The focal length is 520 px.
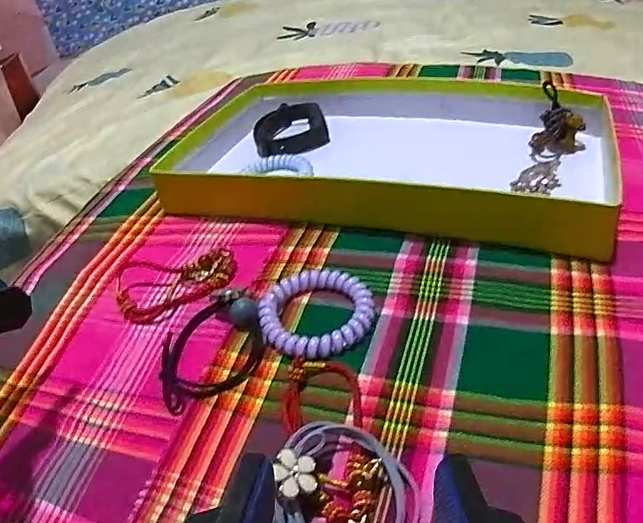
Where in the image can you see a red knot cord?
(325,386)

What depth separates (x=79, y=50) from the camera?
1.389 m

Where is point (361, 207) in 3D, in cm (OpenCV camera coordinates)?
(2.1, -2.8, 26.9)

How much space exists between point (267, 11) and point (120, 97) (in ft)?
1.663

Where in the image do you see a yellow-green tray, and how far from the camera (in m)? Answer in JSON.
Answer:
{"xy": [388, 202], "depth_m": 0.259}

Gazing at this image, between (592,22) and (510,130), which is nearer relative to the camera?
(510,130)

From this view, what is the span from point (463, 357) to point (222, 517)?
138 mm

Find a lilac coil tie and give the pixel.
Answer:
(317, 315)

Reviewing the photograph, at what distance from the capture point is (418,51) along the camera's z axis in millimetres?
748

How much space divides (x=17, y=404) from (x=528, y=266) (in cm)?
26.8

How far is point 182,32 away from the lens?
1.182 m

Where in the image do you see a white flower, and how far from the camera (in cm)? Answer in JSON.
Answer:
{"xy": [294, 473], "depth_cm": 15.5}

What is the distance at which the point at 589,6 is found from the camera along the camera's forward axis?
958mm

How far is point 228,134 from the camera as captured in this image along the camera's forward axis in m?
0.394

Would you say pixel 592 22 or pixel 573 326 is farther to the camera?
pixel 592 22

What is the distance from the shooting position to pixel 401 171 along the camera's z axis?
0.320m

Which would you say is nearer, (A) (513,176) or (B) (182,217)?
(A) (513,176)

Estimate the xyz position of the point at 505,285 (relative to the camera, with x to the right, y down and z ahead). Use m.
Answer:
(0.084, 0.010, 0.226)

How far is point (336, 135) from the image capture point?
0.377m

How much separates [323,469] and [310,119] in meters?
0.272

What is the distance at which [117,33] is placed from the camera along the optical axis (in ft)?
4.519
